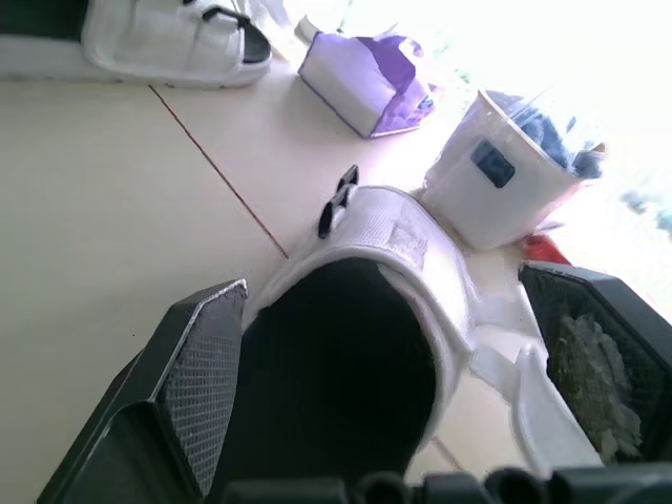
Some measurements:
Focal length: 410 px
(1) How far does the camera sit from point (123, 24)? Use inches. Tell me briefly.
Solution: The camera's distance to point (123, 24) comes out to 9.4 inches.
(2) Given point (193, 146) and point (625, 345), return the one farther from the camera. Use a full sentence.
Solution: Of point (193, 146) and point (625, 345), the more remote from the camera is point (193, 146).
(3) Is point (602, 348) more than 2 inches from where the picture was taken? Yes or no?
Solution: Yes.
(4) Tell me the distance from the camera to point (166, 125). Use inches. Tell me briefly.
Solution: Point (166, 125) appears at a camera distance of 10.6 inches.
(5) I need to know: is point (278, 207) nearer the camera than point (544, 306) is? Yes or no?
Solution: No.
